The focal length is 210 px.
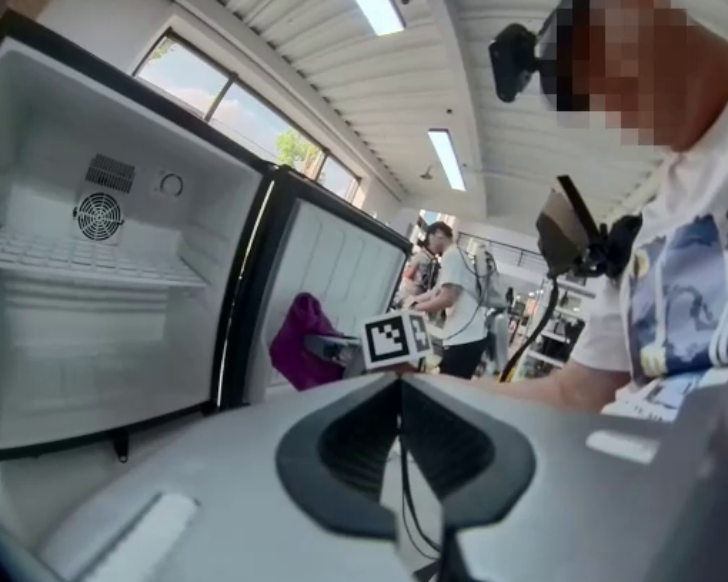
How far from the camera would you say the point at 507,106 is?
1206mm

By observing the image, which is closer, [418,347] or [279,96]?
[418,347]

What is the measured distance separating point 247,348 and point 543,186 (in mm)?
3173

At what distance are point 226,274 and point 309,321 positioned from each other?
0.15 m

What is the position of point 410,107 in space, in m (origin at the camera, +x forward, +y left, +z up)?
(1.797, -0.442, 1.954)

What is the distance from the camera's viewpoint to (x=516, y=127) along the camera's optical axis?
138.9 centimetres

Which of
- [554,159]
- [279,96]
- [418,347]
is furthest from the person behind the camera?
[279,96]

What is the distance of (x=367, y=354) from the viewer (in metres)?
0.27

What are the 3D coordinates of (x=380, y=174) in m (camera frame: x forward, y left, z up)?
(3.446, -0.251, 2.033)

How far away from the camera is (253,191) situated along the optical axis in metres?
0.29

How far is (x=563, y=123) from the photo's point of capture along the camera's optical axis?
1.03 m

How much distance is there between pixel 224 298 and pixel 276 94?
2784 millimetres

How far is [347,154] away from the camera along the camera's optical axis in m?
2.96

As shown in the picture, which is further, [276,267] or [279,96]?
[279,96]

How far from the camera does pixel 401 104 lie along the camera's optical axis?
5.894 ft

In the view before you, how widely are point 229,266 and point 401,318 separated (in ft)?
0.87

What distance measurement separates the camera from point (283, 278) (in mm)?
338
